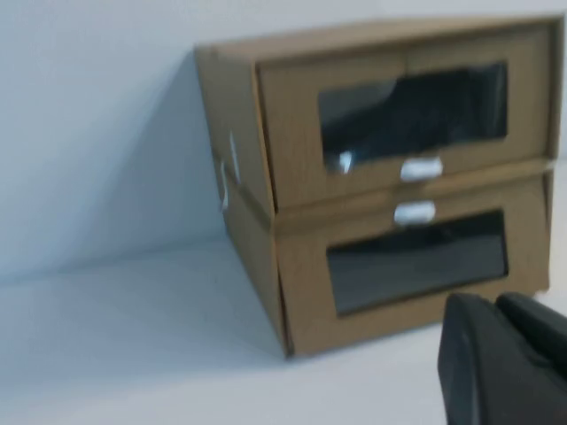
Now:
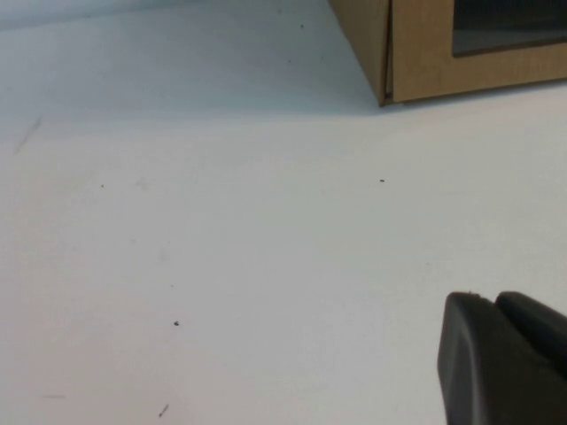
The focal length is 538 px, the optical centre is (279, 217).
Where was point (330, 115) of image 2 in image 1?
[244, 373]
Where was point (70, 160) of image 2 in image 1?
out of view
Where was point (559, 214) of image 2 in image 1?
out of view
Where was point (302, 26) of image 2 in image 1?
[217, 278]
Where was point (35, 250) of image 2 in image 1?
out of view
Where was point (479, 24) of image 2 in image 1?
[354, 290]
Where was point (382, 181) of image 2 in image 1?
out of view
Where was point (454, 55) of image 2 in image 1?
[339, 316]
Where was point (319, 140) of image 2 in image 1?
[235, 401]
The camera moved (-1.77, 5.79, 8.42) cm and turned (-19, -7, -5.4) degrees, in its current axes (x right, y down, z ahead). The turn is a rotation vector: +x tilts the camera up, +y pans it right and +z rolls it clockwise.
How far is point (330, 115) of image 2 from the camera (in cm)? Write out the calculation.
Match in image 1: (244, 373)
Lens distortion: small
Corrected for the turn = (244, 373) rotated by (19, 7, 5.4) degrees = (305, 190)
Shift in y = 190 - 115 = 75 px
Pixels from centre = 190 - 217 = -27 px
Depth = (focal length · move down - pixels from centre · move ahead) / shift = (538 · 5.79 - (-27) · 8.42) / 75 = (3115.02 - (-227.34)) / 75 = 3342.36 / 75 = 44.6 cm
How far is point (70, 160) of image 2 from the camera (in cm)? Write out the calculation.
Match in image 1: out of view, so can't triangulate
Depth ≈ 44.7 cm
